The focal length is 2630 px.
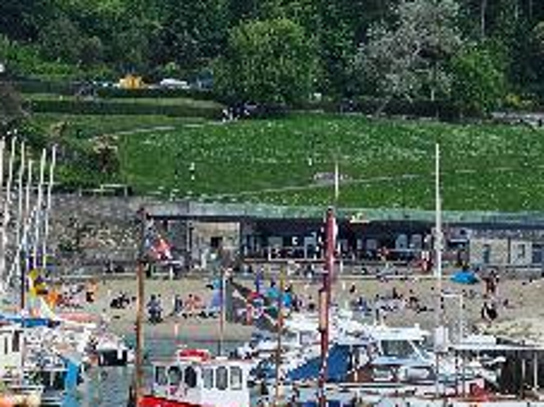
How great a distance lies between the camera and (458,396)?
72.4 meters

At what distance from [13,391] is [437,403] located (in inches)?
466

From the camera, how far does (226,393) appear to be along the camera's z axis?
6125 cm

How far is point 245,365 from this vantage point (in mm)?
61988

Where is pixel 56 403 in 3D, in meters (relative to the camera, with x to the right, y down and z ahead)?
(-6.23, 5.78, 75.79)

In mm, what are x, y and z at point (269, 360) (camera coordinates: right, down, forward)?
(-67, 4364, 73135)

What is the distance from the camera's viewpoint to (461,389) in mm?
73752

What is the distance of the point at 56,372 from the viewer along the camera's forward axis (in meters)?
79.7

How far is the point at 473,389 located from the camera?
73.6 metres

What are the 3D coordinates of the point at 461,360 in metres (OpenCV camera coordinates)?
(5.49, 4.56, 76.58)

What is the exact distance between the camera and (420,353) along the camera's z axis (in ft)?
260

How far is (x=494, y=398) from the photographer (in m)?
72.6

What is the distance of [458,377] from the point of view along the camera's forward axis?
74755 millimetres
